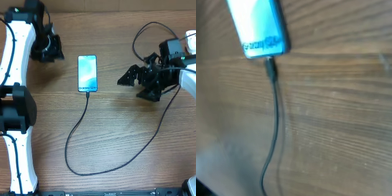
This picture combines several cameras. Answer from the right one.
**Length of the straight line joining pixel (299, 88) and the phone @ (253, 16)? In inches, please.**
About 3.4 in.

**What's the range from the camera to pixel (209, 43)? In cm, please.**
About 35.1 cm.

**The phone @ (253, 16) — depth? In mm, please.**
About 240 mm.

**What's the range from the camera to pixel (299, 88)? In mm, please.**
About 245 mm.

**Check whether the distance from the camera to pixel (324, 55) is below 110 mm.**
No.

